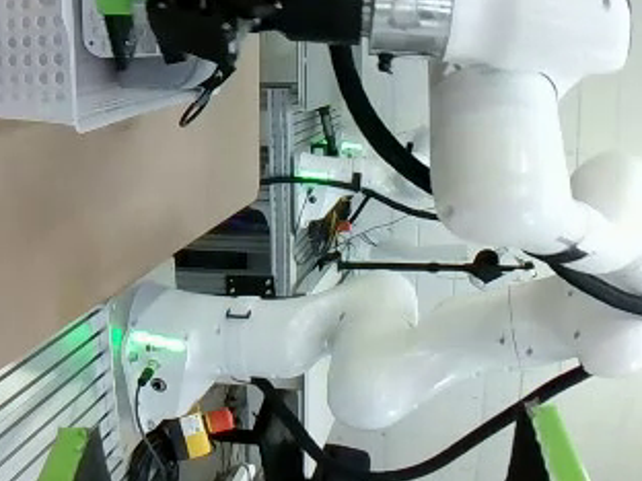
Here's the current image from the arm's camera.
Operator: At what distance from the camera does the point at <70, 60> appear? Give it in centimetres.
Robot: 43 cm
Operator: What's the distance from my viewpoint to the point at <630, 445>? Give it in centimetres.
Robot: 371 cm
Operator: Distance between the point at <93, 48> and the point at <48, 64> please
Give it in centimetres.
Robot: 15 cm
Operator: 30 cm — is the point at <93, 48> closer than that to the camera? Answer yes or no.
Robot: No
Operator: Camera-to-point at <48, 64> range? Give it in centimetres.
Robot: 43 cm
Operator: how far away is the point at <542, 190> from the camera in this shot
Give it in centimetres.
Robot: 50 cm
Operator: Need depth of the point at <466, 157> from the camera. Give it in centimetres.
Robot: 51 cm
